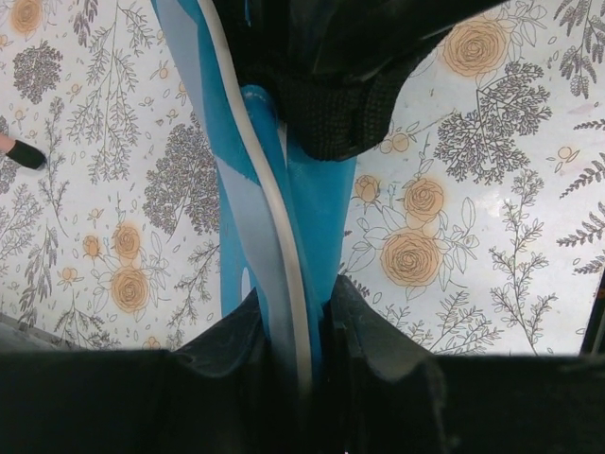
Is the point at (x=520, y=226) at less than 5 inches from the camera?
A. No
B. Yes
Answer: A.
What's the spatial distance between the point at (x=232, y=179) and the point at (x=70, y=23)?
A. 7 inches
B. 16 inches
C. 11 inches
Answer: B.
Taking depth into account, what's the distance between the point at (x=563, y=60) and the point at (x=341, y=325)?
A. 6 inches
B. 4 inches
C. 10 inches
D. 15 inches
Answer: C.
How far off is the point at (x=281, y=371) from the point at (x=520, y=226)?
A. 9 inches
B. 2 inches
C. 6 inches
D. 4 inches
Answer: A.
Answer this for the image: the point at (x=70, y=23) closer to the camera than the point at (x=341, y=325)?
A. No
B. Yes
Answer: A.
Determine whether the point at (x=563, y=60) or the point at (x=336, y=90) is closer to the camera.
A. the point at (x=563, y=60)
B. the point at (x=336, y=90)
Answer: B.
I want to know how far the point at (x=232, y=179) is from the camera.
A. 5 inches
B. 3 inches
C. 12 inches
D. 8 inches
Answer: B.
